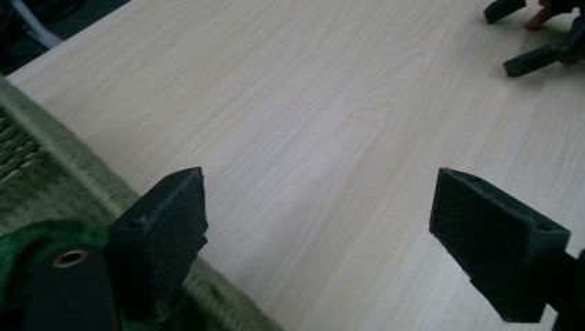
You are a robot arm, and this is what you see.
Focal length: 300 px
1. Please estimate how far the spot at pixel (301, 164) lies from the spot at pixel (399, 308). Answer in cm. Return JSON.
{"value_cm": 14.1}
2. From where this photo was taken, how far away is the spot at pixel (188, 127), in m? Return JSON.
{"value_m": 0.302}
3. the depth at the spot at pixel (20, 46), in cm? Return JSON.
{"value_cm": 132.8}
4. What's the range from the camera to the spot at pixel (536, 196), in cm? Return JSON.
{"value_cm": 26.5}
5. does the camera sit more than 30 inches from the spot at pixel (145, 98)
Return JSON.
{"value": false}
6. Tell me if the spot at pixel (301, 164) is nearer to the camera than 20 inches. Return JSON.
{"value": true}
